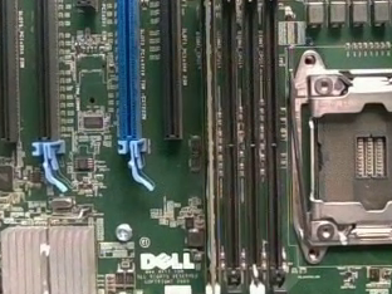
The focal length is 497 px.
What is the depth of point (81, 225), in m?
0.250
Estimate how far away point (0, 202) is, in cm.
25.2
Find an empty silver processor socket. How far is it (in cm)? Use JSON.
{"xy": [368, 153], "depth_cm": 24.3}
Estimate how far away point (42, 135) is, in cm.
23.9
